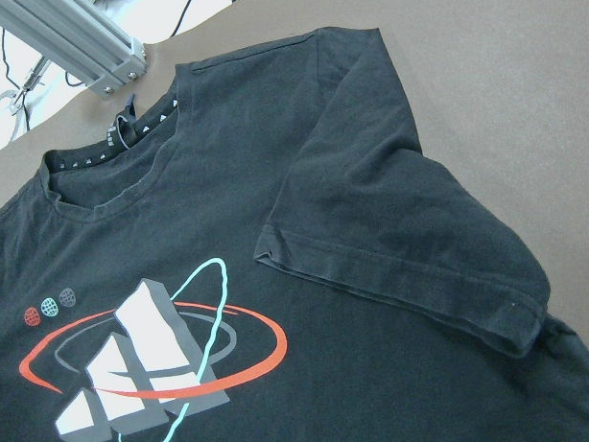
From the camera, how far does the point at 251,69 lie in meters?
0.386

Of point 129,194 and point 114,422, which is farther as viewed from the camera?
point 129,194

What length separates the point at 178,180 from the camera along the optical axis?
1.255 feet

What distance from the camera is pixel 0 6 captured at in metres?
0.366

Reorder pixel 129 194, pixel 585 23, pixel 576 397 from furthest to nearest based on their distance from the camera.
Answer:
1. pixel 129 194
2. pixel 585 23
3. pixel 576 397

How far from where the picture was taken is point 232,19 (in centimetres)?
42.8

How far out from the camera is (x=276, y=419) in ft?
0.909

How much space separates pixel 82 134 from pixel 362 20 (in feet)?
1.029

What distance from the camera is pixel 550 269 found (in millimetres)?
238

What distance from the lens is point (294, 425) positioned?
0.887 feet

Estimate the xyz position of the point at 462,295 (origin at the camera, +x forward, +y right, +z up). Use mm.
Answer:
(231, 88, -39)

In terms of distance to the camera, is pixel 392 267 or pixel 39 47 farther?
pixel 39 47

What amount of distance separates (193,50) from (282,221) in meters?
0.228

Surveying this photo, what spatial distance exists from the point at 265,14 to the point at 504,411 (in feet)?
1.208

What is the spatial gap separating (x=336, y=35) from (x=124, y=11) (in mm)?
519

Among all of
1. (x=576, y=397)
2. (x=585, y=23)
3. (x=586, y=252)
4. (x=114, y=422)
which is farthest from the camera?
(x=114, y=422)

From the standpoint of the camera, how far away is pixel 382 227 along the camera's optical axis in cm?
26.5

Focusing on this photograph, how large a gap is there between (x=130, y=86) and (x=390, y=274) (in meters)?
0.344

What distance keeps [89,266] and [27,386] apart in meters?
0.115

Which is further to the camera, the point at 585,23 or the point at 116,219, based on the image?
the point at 116,219

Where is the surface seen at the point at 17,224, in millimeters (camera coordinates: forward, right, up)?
(467, -290, -4)

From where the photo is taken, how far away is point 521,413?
220 mm

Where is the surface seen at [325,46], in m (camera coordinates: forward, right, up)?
(0.356, 0.025, 0.141)
